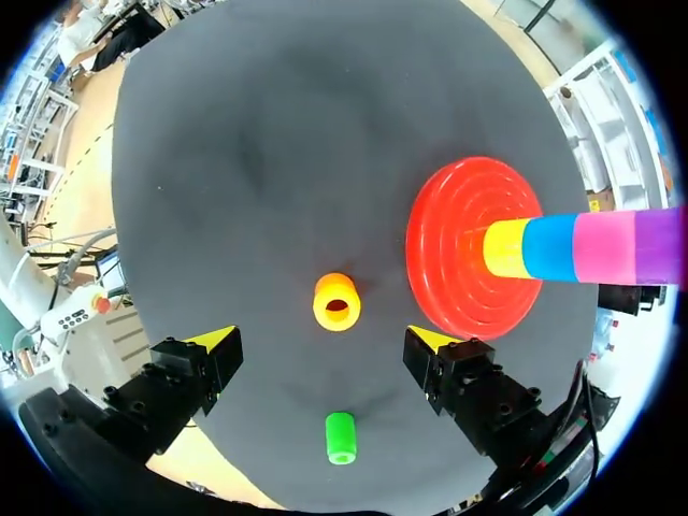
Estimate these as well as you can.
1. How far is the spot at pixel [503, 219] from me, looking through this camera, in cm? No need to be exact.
Roughly 15cm.
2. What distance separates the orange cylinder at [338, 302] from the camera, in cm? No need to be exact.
Roughly 13cm.
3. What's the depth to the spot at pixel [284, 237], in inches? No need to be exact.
Roughly 7in.
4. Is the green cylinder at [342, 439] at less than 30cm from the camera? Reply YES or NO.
YES.
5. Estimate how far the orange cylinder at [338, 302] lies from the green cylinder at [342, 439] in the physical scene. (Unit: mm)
Roughly 134mm.
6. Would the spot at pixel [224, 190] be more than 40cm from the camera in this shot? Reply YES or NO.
NO.
